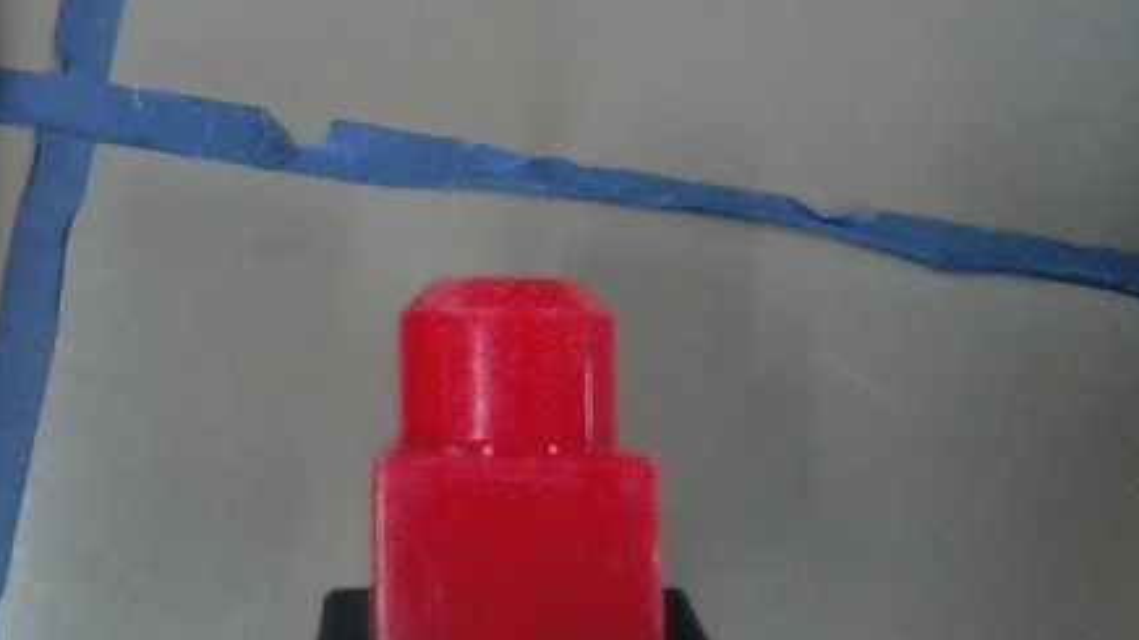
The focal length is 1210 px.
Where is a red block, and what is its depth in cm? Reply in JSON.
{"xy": [518, 630], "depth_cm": 12.9}
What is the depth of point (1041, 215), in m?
0.199
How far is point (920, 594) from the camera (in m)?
0.192
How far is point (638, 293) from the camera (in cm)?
19.6
